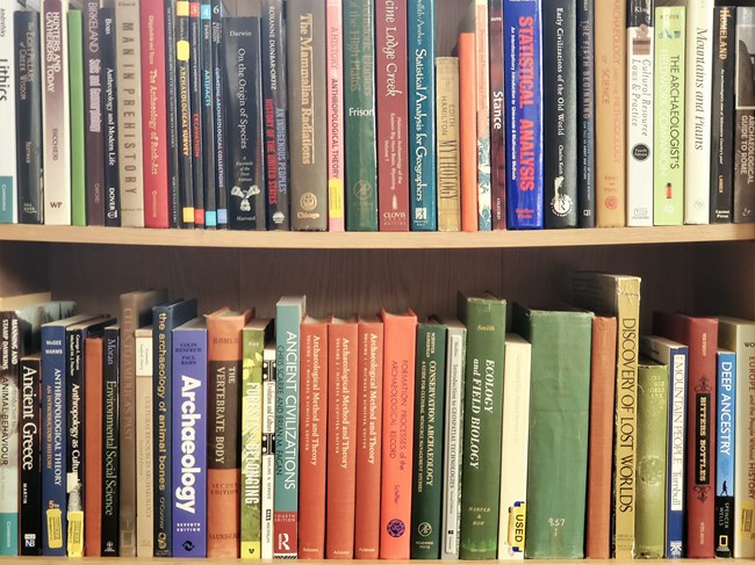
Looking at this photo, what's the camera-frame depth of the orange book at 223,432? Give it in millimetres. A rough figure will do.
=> 1167 mm
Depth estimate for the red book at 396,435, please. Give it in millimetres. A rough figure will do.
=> 1169 mm
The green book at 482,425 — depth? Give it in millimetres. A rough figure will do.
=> 1170 mm
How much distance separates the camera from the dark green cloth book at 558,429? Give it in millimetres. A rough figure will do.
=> 1169 mm
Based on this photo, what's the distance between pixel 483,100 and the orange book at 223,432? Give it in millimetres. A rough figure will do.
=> 419 mm
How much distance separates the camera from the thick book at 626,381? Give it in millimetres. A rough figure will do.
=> 1171 mm
